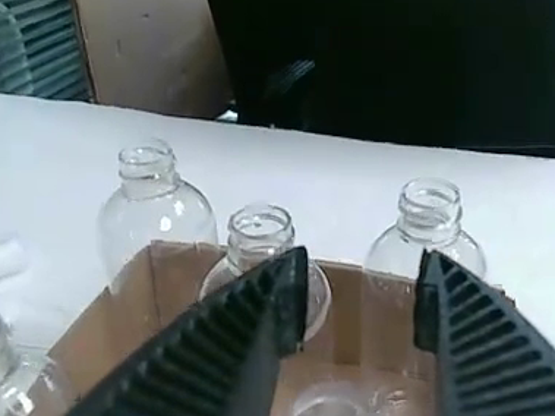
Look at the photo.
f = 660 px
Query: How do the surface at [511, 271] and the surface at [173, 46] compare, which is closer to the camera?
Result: the surface at [511, 271]
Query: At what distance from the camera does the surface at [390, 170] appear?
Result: around 0.455 m
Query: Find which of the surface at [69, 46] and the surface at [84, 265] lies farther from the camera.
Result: the surface at [69, 46]
